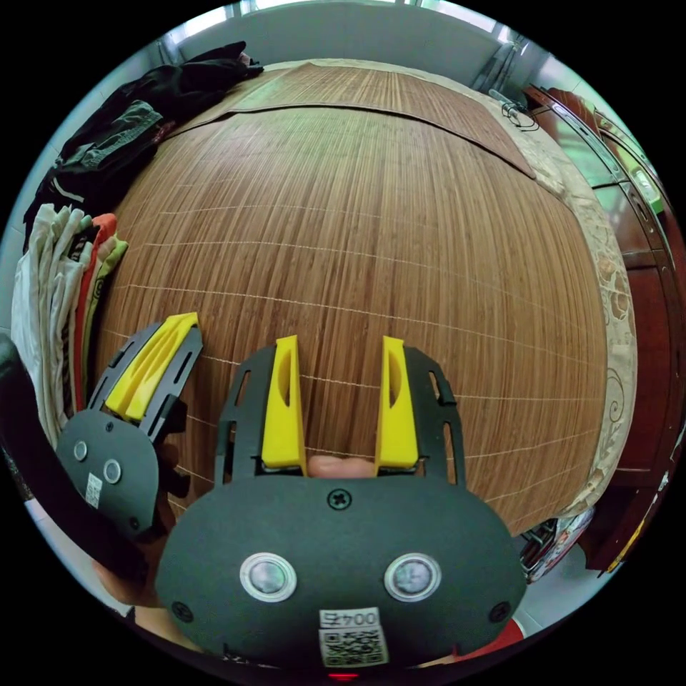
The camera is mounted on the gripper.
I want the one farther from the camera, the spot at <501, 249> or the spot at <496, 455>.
spot at <501, 249>
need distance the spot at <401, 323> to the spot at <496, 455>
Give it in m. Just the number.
0.228
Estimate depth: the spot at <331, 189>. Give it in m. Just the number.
0.226
